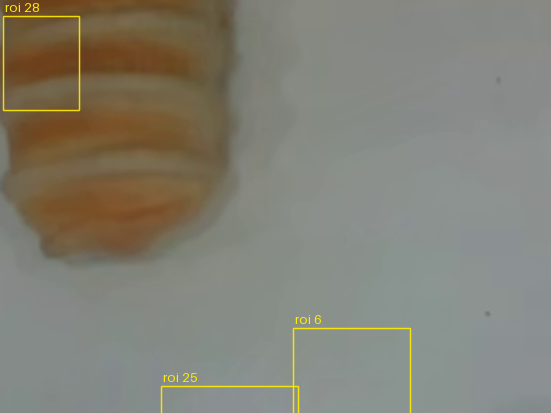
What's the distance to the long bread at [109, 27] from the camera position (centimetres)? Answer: 32.3 cm
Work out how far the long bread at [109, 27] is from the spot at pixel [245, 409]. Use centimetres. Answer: 10.9 cm
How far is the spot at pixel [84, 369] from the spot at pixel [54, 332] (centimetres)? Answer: 1.4 cm
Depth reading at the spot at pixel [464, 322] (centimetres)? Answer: 33.6 cm
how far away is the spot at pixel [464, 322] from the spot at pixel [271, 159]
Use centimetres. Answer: 7.0 cm
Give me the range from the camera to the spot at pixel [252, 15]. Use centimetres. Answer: 36.2 cm
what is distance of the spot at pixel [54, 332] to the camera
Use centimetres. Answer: 34.6 cm
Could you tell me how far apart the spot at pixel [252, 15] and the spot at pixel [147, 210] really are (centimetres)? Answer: 7.6 cm
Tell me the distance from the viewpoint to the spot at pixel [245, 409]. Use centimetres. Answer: 33.6 cm
